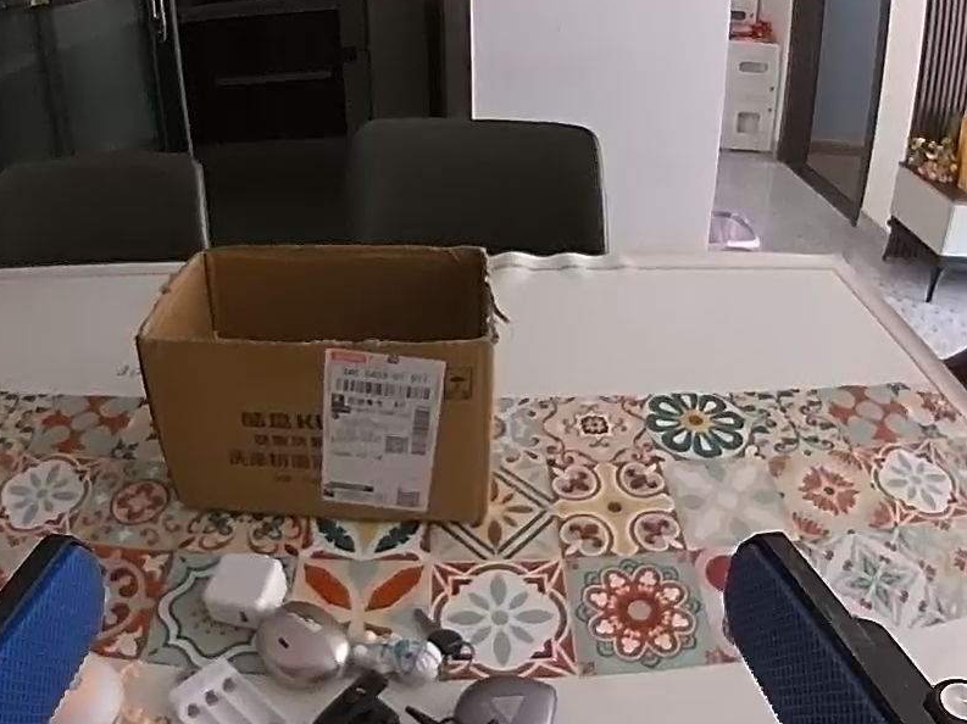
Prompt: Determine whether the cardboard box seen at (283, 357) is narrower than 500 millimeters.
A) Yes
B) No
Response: A)

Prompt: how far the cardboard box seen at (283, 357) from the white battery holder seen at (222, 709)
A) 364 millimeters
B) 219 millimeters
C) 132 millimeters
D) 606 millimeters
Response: B)

